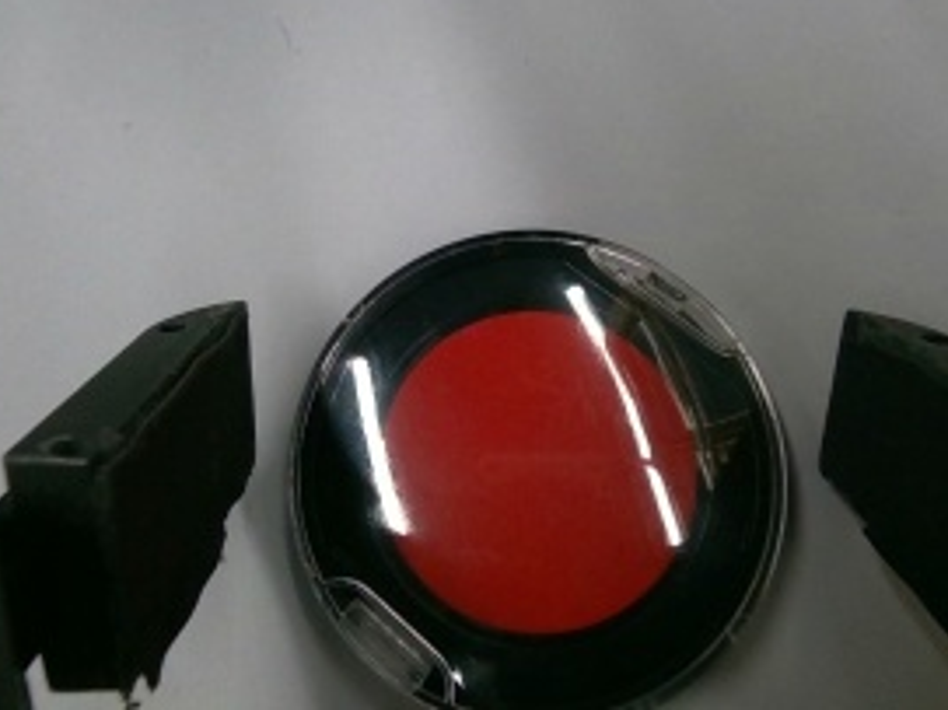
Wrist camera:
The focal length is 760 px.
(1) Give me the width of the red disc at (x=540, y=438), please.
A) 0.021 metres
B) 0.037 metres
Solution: B) 0.037 metres
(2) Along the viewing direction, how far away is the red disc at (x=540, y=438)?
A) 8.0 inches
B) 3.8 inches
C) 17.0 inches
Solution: B) 3.8 inches
